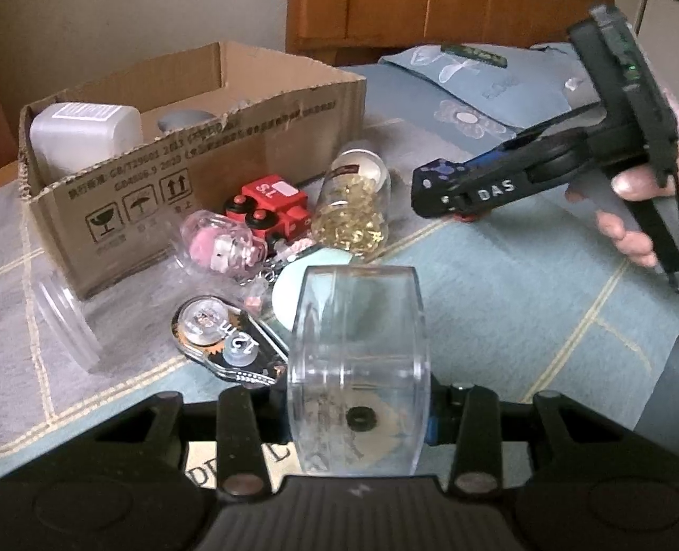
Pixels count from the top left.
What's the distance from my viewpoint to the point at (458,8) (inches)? 35.6 inches.
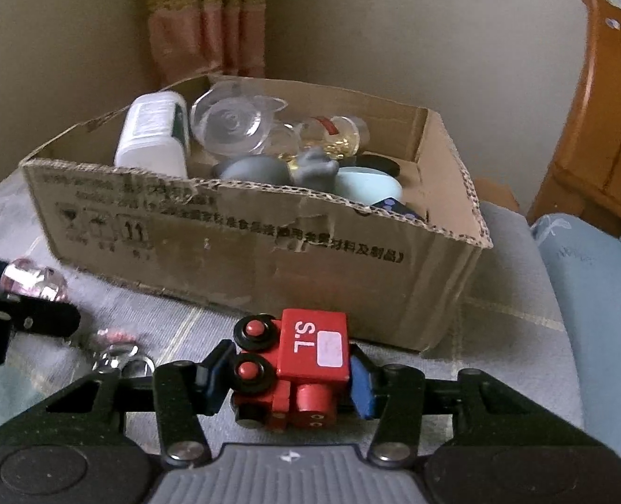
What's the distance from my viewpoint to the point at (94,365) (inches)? 5.7 inches.
